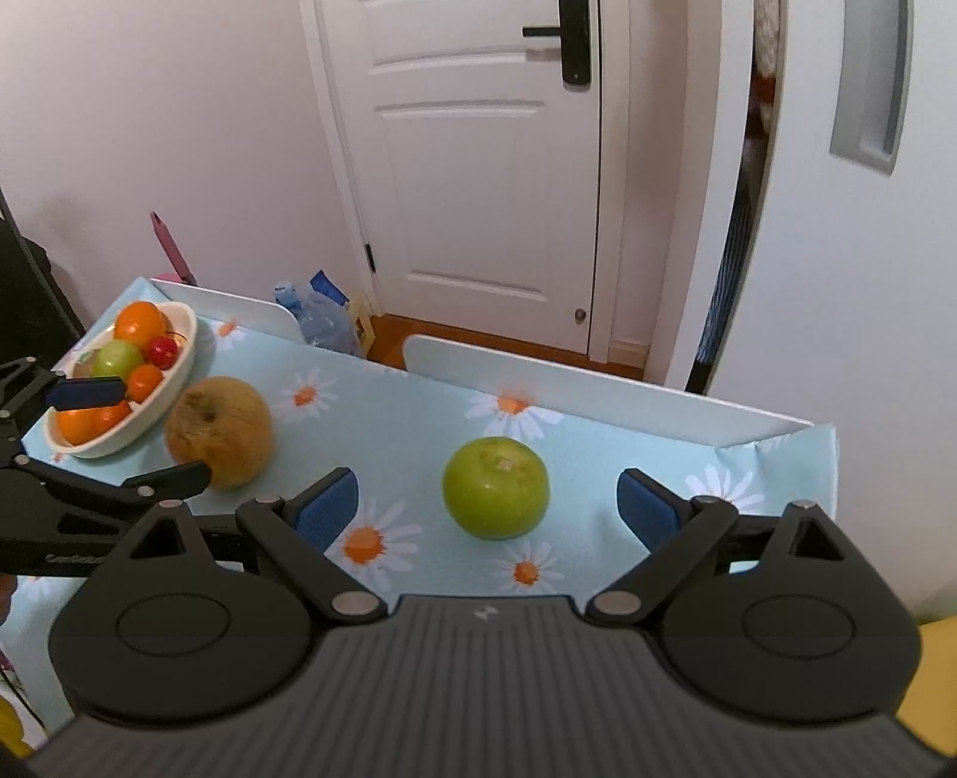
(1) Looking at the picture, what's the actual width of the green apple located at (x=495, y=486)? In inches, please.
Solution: 2.1 in
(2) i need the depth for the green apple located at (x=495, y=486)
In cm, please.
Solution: 19.8 cm
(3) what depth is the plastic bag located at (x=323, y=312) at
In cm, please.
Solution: 101.9 cm
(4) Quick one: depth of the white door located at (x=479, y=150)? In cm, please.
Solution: 106.5 cm
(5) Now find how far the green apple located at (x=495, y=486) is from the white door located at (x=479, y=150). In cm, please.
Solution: 106.5 cm
